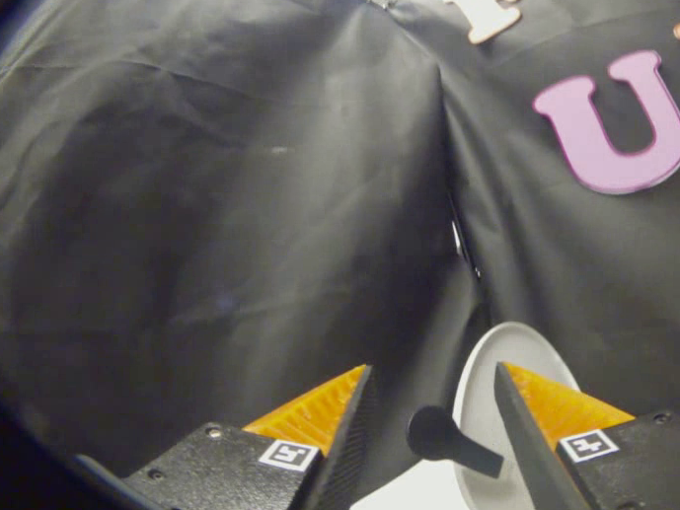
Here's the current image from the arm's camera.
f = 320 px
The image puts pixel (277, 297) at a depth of 12.9 inches.
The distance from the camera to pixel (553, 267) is 17.1 inches.
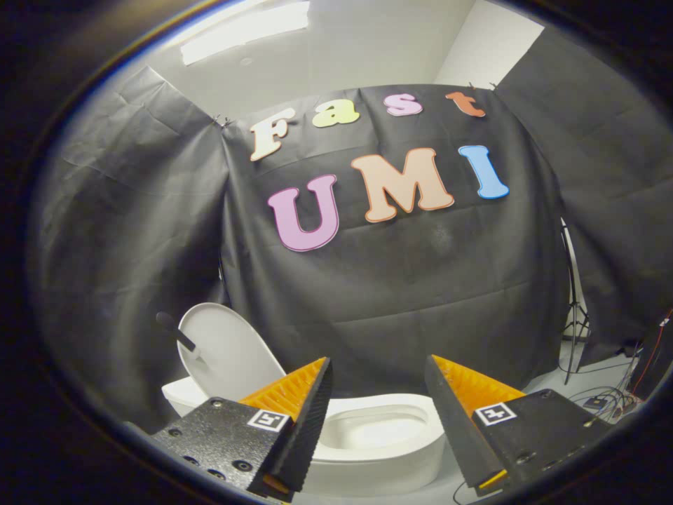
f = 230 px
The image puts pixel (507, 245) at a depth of 23.0 inches.
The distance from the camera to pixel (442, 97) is 28.6 inches.
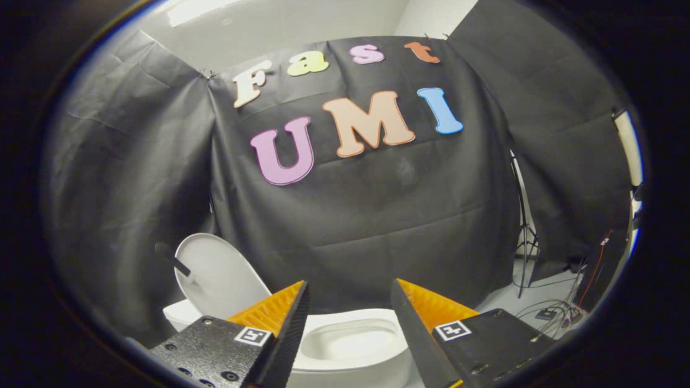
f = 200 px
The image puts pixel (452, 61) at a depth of 28.0 inches.
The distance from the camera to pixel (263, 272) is 26.4 inches.
